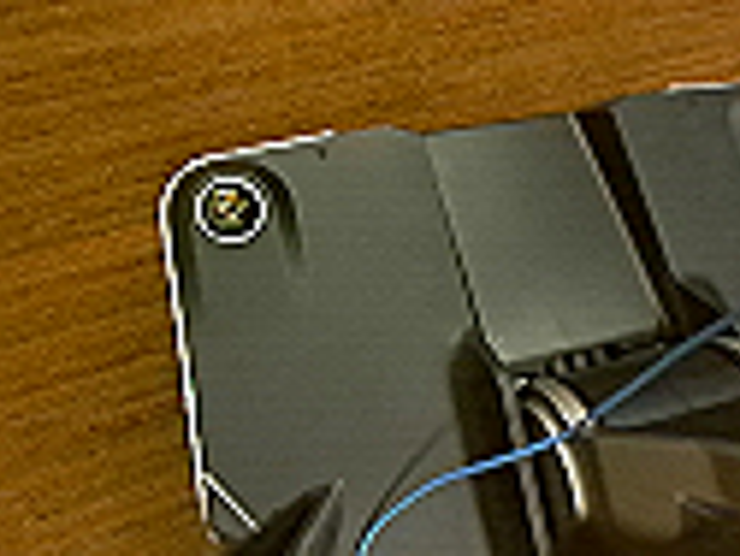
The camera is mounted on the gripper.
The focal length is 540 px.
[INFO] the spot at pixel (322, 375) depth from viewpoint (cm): 42.1
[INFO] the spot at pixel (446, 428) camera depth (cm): 41.2
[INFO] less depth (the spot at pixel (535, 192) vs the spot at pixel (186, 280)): spot at pixel (186, 280)
